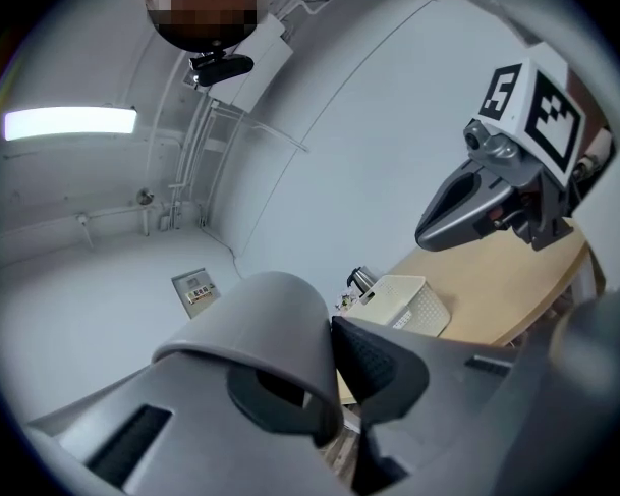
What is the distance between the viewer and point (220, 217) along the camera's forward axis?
7.154ft

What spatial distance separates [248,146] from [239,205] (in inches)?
29.85

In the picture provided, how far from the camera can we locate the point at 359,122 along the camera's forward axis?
3.275ft

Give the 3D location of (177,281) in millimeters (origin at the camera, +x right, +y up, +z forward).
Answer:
(-1584, -411, 1515)

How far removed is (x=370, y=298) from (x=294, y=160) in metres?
1.380

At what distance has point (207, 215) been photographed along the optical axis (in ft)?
7.457

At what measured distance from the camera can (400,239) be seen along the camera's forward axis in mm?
1102

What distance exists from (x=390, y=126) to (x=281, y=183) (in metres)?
1.134

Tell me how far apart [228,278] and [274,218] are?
110.2 centimetres

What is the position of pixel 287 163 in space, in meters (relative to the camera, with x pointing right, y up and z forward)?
(-0.233, 0.854, 1.425)

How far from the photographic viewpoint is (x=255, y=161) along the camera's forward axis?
1610 millimetres

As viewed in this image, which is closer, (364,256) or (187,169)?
(364,256)

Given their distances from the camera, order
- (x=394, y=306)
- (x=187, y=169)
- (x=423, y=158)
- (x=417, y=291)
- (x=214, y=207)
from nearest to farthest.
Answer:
(x=417, y=291) < (x=394, y=306) < (x=423, y=158) < (x=187, y=169) < (x=214, y=207)

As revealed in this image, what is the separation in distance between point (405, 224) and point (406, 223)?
11 millimetres

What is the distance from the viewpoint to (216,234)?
7.565 feet

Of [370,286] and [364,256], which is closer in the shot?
[370,286]

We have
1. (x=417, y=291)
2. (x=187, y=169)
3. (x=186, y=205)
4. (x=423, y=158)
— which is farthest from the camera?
(x=186, y=205)

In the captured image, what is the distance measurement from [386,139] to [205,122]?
6.128 feet

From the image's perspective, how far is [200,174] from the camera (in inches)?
67.38

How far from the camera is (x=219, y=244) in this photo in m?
2.238

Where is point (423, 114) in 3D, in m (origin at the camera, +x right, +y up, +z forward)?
(0.828, 0.990, 0.741)

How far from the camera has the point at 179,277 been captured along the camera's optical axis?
1560 mm
